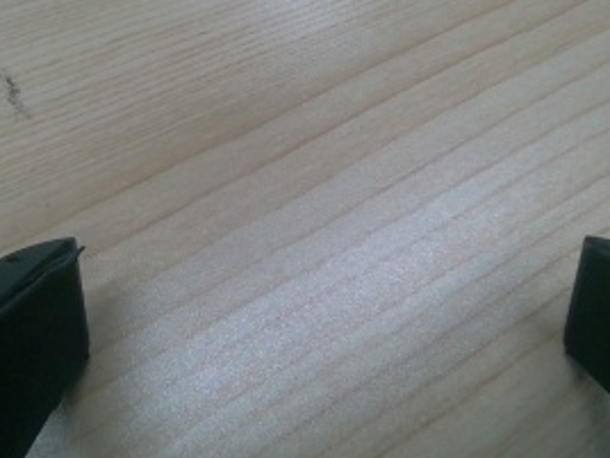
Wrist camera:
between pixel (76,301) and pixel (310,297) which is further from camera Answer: Pixel (310,297)
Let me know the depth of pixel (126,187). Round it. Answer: About 4 inches
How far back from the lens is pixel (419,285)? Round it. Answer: About 4 inches
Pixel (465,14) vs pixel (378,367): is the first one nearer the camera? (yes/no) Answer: No
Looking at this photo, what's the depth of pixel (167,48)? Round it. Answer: About 5 inches
